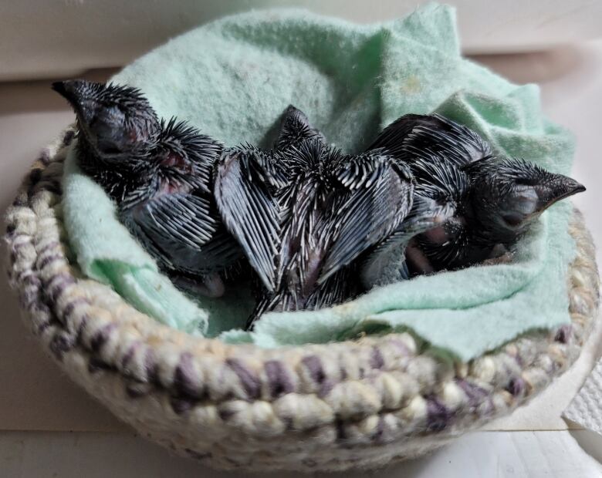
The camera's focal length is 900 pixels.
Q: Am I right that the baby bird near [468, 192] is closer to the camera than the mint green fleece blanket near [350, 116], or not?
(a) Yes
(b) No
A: (a)
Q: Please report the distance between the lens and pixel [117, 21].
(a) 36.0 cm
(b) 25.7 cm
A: (b)
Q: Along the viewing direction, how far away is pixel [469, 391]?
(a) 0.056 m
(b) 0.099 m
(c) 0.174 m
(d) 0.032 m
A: (c)
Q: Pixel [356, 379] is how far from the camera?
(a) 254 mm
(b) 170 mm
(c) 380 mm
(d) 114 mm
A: (b)
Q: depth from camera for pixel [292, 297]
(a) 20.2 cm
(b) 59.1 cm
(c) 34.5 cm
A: (a)
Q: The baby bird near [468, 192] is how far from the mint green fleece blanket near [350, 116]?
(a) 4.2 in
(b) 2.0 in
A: (b)
